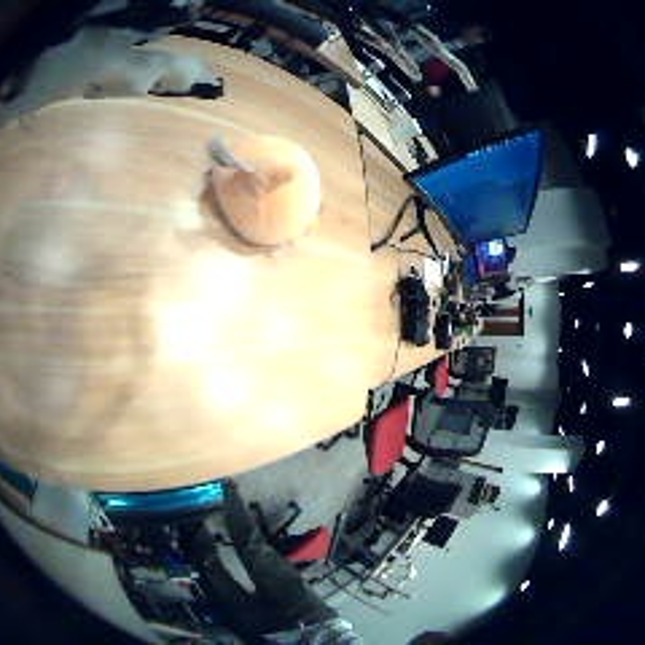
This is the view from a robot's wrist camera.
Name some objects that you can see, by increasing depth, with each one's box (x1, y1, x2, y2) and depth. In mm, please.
orange round object: [210, 134, 322, 247], 170 mm
black electronic device: [398, 271, 430, 347], 526 mm
black electronic device: [433, 312, 454, 349], 737 mm
red chair: [366, 395, 414, 476], 940 mm
red chair: [433, 357, 452, 398], 1588 mm

